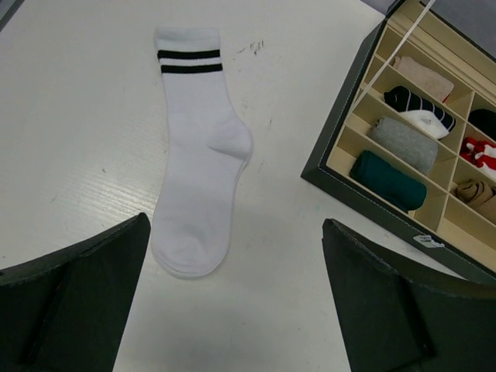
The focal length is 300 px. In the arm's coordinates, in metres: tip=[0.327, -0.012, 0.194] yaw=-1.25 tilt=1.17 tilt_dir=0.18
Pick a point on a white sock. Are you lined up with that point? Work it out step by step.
White sock: pixel (211, 142)
Spot straight below the gripper: (188, 247)
Offset right in the picture: about 0.018 m
Offset up in the picture: about 0.116 m
Picture right, in the arm's axes = (cos(yaw), sin(yaw)) = (cos(-1.25), sin(-1.25)) = (0.315, -0.949)
Picture up, in the arm's axes = (-sin(yaw), cos(yaw)) = (0.949, 0.315)
Move = offset right * picture right + offset up * picture up = 0.018 * (0.315, -0.949) + 0.116 * (0.949, 0.315) = (0.116, 0.019) m
Goal = tip + move = (0.327, -0.012) + (0.116, 0.019) = (0.443, 0.007) m
Length of the move = sqrt(0.116^2 + 0.019^2) = 0.118 m
Lined up (within 0.02 m)? 0.118 >= 0.02, so no
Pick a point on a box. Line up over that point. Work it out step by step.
Box: pixel (457, 235)
Spot straight below the gripper: (188, 247)
Offset right in the picture: about 0.374 m
Offset up in the picture: about 0.029 m
Picture right, in the arm's axes = (cos(yaw), sin(yaw)) = (cos(-1.25), sin(-1.25)) = (0.315, -0.949)
Picture up, in the arm's axes = (-sin(yaw), cos(yaw)) = (0.949, 0.315)
Move = offset right * picture right + offset up * picture up = 0.374 * (0.315, -0.949) + 0.029 * (0.949, 0.315) = (0.145, -0.346) m
Goal = tip + move = (0.327, -0.012) + (0.145, -0.346) = (0.472, -0.358) m
Length of the move = sqrt(0.145^2 + (-0.346)^2) = 0.375 m
Lined up to begin with (within 0.02 m)? 0.375 >= 0.02, so no
